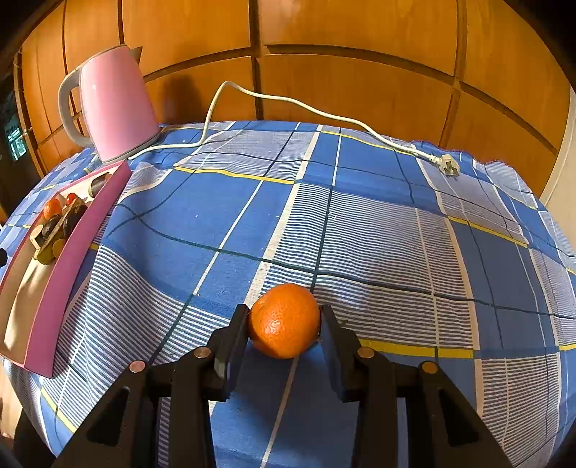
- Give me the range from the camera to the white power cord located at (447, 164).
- 253 millimetres.
